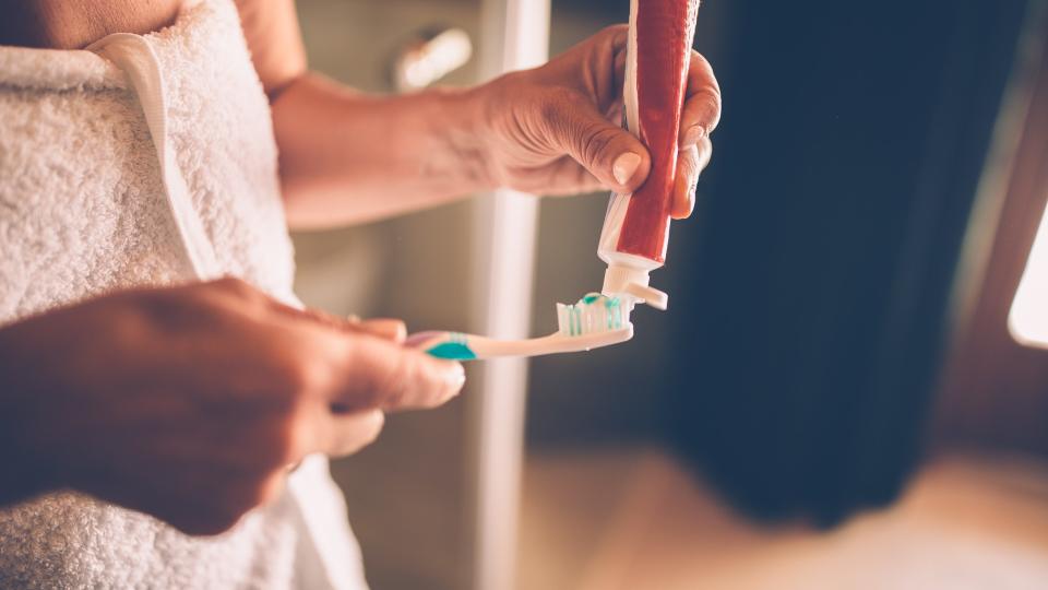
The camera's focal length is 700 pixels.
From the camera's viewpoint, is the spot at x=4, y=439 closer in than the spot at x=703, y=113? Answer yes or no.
yes
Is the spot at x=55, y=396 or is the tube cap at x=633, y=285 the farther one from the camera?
tube cap at x=633, y=285
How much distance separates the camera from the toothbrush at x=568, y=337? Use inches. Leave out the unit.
11.0
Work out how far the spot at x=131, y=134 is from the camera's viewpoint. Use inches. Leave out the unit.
10.5
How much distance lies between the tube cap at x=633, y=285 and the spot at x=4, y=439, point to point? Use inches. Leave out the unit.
8.2
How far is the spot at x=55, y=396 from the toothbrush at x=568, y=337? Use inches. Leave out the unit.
6.7
